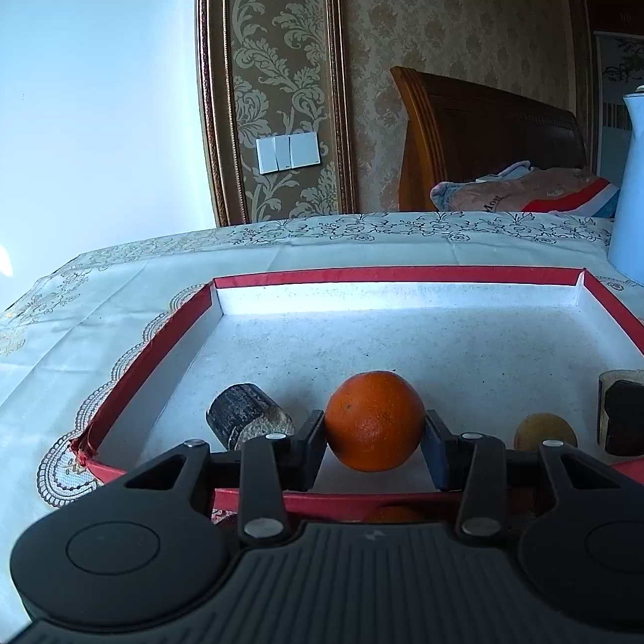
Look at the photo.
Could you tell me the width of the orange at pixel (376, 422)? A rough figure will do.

4 centimeters.

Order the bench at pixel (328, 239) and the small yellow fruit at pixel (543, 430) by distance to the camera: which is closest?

The small yellow fruit.

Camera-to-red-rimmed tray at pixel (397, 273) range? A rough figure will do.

28 centimeters.

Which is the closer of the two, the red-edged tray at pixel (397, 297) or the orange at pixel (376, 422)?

The orange.

